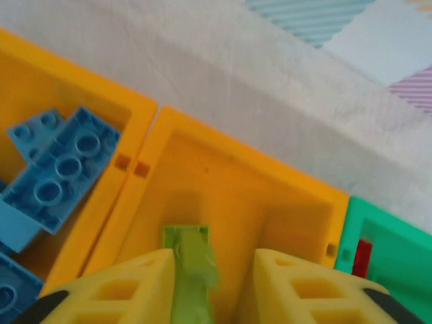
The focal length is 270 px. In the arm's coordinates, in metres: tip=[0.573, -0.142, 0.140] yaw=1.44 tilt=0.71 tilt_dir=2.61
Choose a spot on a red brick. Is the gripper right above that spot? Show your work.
Red brick: at (362, 257)
Going straight down, the gripper lands at: (171, 240)
Gap right in the picture ~ 0.154 m
Gap up in the picture ~ -0.019 m
Picture right, in the arm's axes = (cos(yaw), sin(yaw)) = (cos(1.44), sin(1.44)) = (0.130, 0.991)
Picture up, in the arm's axes = (-sin(yaw), cos(yaw)) = (-0.991, 0.130)
Move = gap right * picture right + gap up * picture up = 0.154 * (0.130, 0.991) + (-0.019) * (-0.991, 0.130) = (0.039, 0.150) m
New position = tip + move = (0.573, -0.142) + (0.039, 0.150) = (0.612, 0.008) m
Distance to move = sqrt(0.039**2 + 0.150**2) = 0.155 m
Lined up (within 0.02 m)? 0.155 >= 0.02, so no
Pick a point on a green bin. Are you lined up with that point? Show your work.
Green bin: at (395, 253)
Going straight down, the gripper lands at: (171, 240)
Gap right in the picture ~ 0.174 m
Gap up in the picture ~ -0.015 m
Picture right, in the arm's axes = (cos(yaw), sin(yaw)) = (cos(1.44), sin(1.44)) = (0.130, 0.991)
Picture up, in the arm's axes = (-sin(yaw), cos(yaw)) = (-0.991, 0.130)
Move = gap right * picture right + gap up * picture up = 0.174 * (0.130, 0.991) + (-0.015) * (-0.991, 0.130) = (0.037, 0.170) m
New position = tip + move = (0.573, -0.142) + (0.037, 0.170) = (0.610, 0.028) m
Distance to move = sqrt(0.037**2 + 0.170**2) = 0.174 m
Lined up (within 0.02 m)? 0.174 >= 0.02, so no
